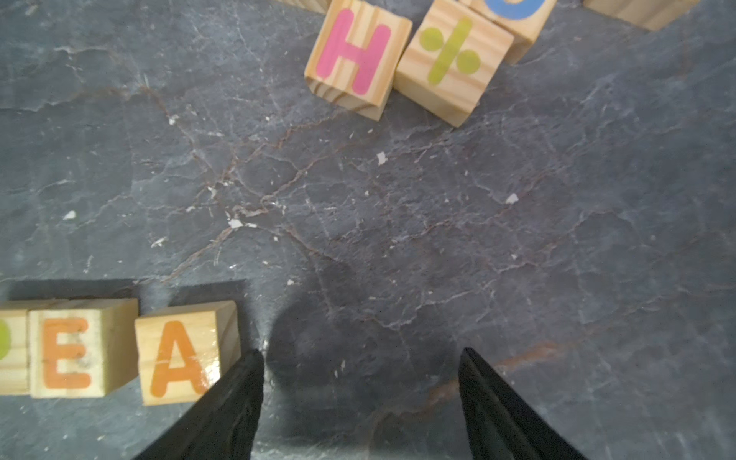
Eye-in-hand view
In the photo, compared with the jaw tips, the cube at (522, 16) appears higher.
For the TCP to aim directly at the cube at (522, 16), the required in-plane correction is 5.5 centimetres to the right and 10.8 centimetres up.
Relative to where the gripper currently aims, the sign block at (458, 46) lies 3.3 centimetres to the right and 9.9 centimetres up.
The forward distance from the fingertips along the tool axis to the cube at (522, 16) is 4.7 centimetres.
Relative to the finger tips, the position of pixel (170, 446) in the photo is lower.
